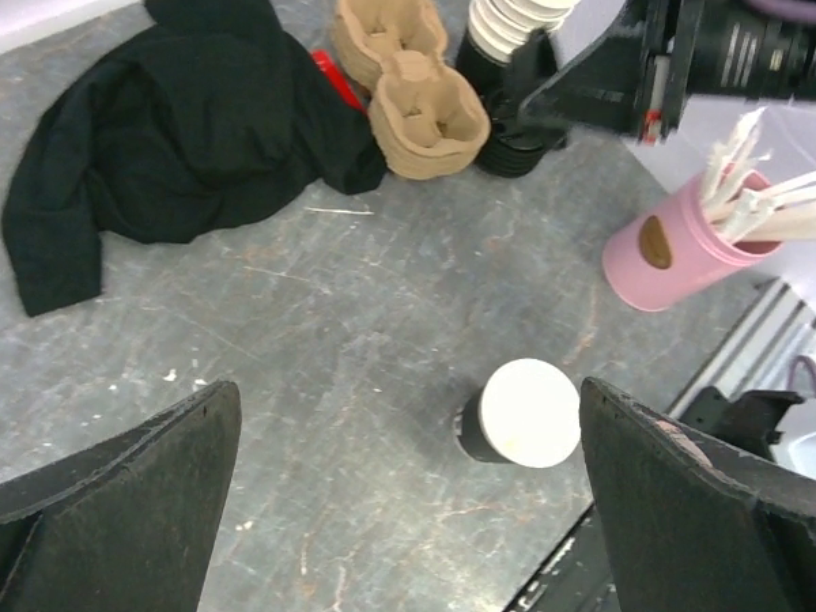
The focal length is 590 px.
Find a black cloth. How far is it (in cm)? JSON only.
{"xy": [195, 131], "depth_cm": 51.6}
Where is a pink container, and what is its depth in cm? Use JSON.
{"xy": [667, 257], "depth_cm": 59.5}
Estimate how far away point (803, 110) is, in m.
0.62
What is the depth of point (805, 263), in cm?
72.7
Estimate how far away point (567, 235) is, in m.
0.68
